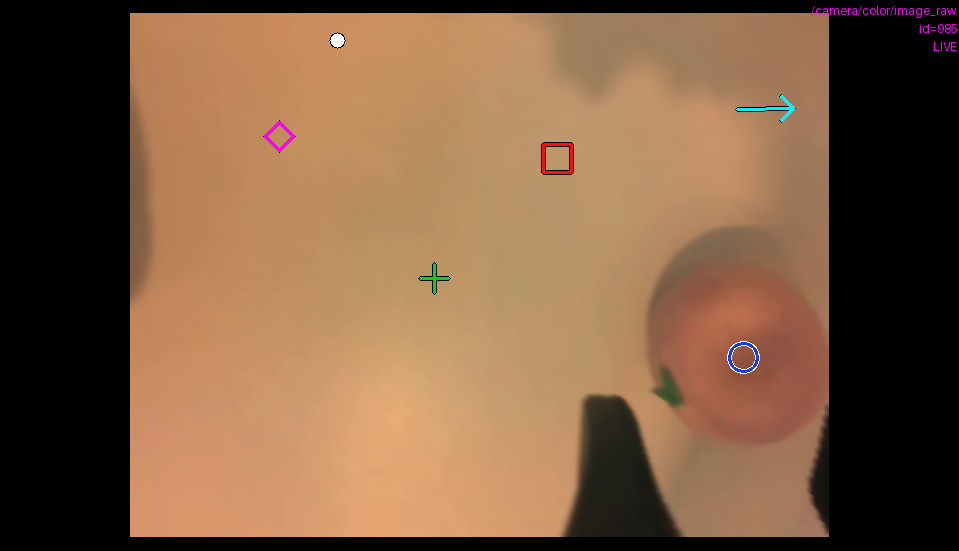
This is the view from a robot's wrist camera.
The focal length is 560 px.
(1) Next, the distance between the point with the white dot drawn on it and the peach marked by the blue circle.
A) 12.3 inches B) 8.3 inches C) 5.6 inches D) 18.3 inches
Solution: B)
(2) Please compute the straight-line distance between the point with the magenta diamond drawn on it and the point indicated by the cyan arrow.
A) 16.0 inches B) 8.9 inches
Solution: B)
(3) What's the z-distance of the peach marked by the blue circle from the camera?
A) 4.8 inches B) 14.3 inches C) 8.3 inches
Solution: C)
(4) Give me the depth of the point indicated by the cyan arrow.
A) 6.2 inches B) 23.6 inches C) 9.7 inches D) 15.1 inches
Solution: C)
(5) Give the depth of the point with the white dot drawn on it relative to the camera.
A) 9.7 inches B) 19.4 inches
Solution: A)
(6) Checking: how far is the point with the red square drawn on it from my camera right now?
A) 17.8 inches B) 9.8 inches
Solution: B)
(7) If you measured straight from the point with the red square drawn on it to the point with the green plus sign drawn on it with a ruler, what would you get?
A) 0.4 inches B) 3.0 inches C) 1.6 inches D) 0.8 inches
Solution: B)
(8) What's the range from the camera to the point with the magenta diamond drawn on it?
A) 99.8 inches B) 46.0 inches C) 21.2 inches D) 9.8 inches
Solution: D)
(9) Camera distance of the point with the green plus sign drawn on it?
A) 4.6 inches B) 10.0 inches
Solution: B)
